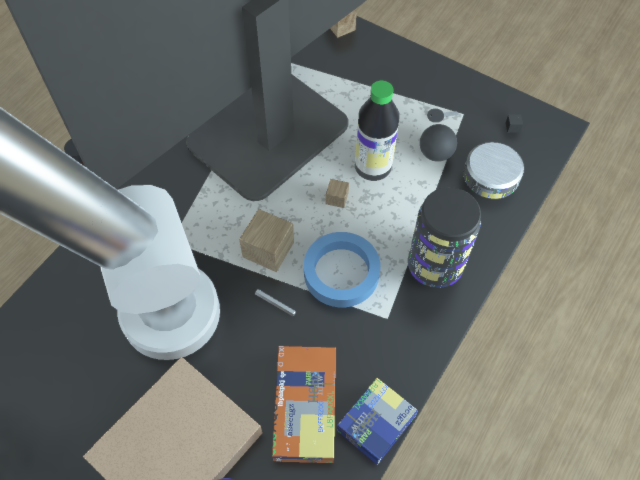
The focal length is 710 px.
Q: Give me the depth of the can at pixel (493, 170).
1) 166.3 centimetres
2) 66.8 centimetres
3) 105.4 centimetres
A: 3)
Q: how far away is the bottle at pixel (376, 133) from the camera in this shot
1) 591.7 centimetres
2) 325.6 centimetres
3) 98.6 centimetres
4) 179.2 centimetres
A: 3)
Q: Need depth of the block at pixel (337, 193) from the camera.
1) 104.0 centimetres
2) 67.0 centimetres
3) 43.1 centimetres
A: 1)
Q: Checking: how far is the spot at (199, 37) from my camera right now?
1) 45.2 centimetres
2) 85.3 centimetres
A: 2)
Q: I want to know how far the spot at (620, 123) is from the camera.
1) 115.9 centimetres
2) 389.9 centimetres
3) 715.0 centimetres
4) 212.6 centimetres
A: 4)
